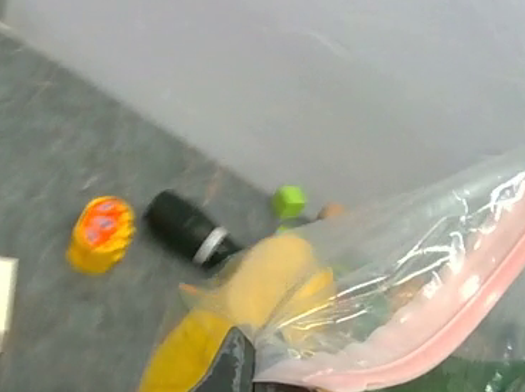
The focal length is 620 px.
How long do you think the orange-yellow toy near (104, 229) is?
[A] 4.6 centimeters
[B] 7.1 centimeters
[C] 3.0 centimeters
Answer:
B
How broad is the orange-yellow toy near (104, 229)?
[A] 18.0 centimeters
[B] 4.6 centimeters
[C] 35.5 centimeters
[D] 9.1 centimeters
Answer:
B
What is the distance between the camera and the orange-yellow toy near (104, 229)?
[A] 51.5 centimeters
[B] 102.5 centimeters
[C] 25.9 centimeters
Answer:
A
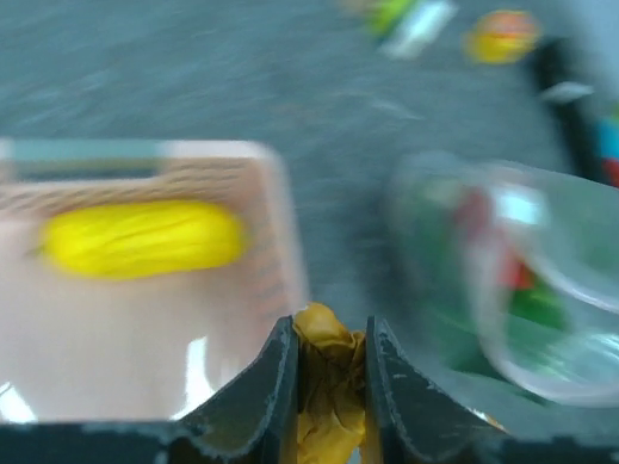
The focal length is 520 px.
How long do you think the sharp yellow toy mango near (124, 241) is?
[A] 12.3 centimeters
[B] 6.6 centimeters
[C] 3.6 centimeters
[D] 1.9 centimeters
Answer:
A
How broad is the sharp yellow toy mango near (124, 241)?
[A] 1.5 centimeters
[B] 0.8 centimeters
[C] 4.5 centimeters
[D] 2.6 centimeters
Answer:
C
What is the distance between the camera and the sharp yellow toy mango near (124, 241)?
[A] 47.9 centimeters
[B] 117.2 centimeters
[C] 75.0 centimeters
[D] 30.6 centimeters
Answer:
D
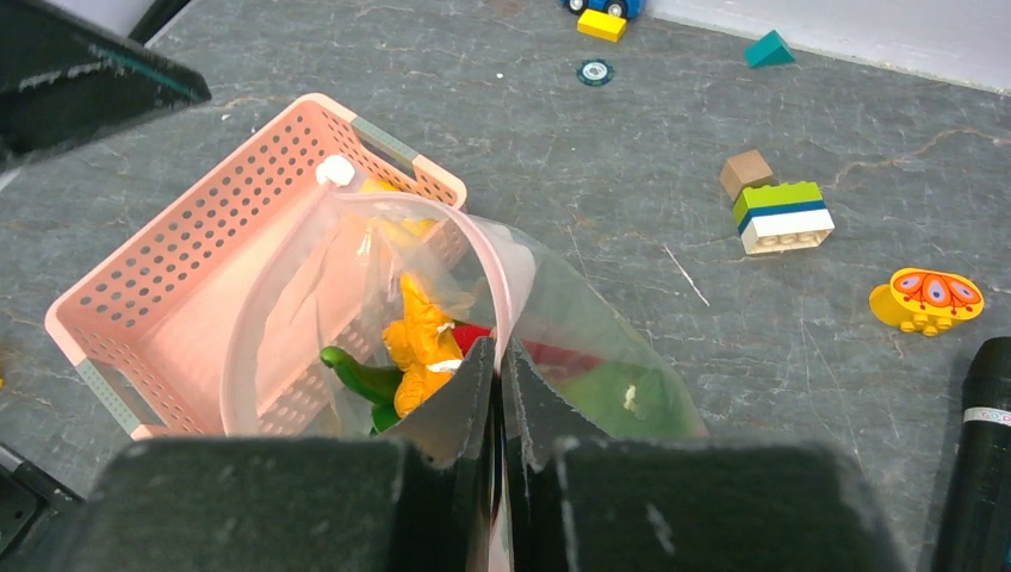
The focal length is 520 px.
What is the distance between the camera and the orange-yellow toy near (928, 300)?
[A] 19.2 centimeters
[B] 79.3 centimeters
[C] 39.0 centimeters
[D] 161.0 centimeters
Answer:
C
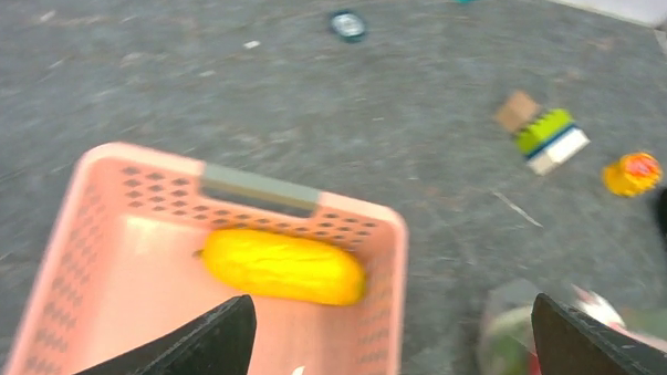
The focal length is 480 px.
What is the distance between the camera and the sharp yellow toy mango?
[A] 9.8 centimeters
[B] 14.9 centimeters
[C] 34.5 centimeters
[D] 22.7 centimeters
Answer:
C
